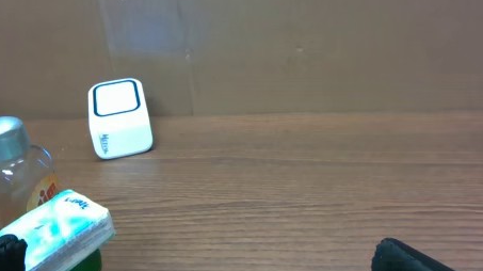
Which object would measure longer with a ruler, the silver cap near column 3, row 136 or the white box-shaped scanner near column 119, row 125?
The white box-shaped scanner
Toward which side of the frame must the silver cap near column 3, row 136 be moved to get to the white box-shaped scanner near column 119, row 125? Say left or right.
Right
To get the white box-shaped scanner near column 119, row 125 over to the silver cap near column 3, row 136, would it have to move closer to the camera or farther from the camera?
Closer
